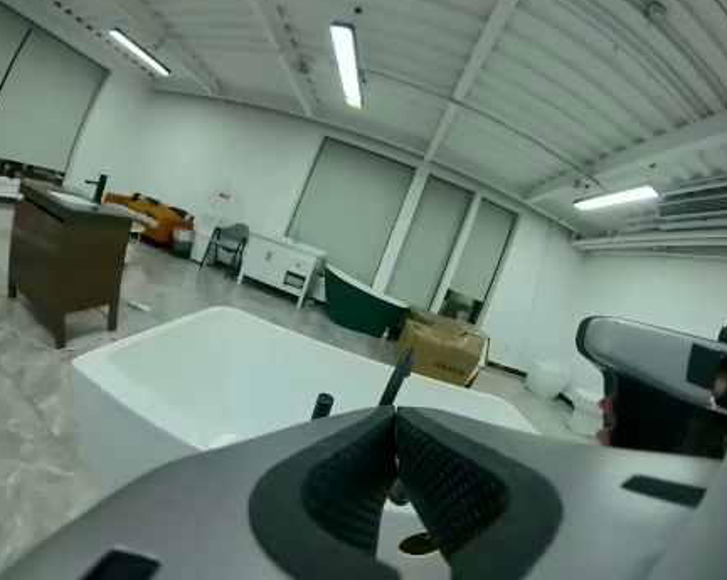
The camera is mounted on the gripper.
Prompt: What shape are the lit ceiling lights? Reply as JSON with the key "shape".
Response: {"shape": "long rectangle"}

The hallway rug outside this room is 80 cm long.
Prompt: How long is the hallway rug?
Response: 80 cm

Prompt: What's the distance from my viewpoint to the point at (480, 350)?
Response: Roughly 243 cm.

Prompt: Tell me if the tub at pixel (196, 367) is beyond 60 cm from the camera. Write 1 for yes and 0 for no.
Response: 1

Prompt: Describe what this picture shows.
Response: A gripper is in front of a white bathtub in a large white room with bathroom fixtures, a brown cabinet, a cardboard box and some seating.

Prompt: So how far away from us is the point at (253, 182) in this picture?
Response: Roughly 380 cm.

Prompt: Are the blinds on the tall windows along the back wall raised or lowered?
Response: The blinds are lowered over most of the glass.

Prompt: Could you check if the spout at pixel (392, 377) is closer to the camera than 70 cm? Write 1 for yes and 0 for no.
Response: 1

